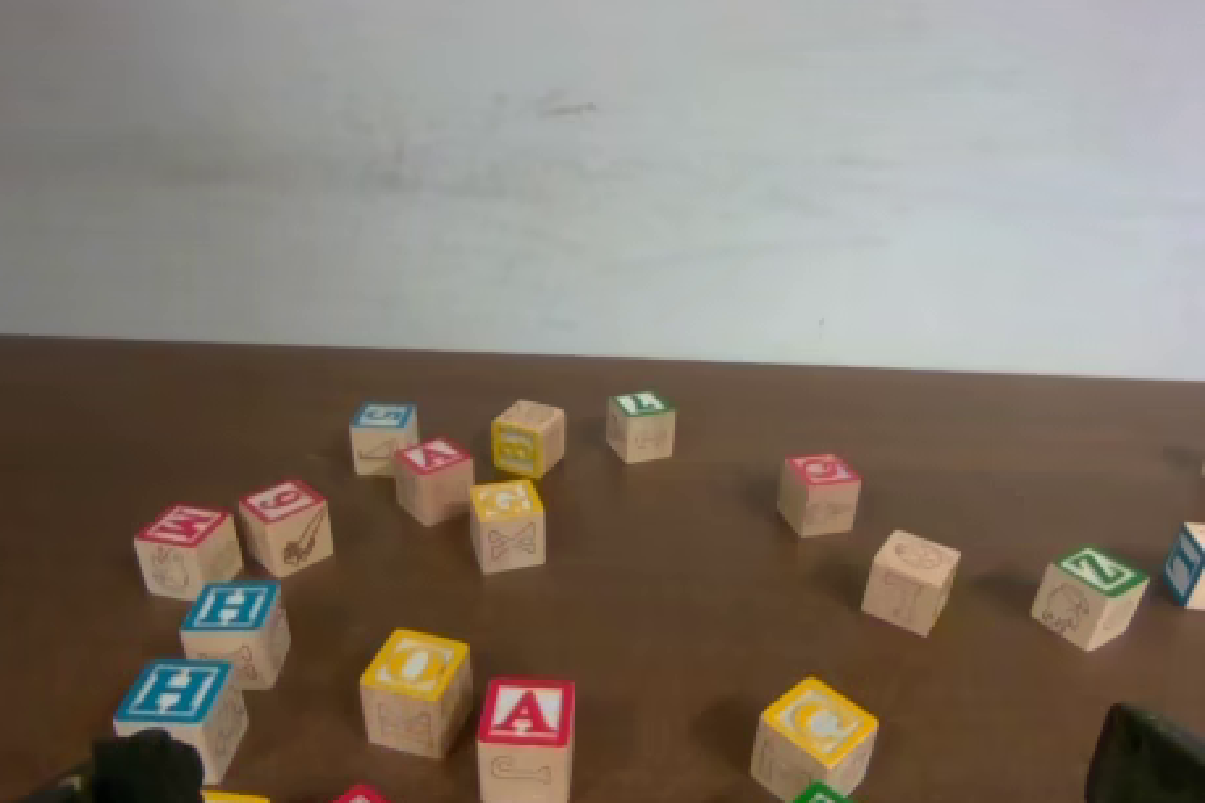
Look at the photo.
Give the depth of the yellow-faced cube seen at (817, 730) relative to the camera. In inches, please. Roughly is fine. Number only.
11
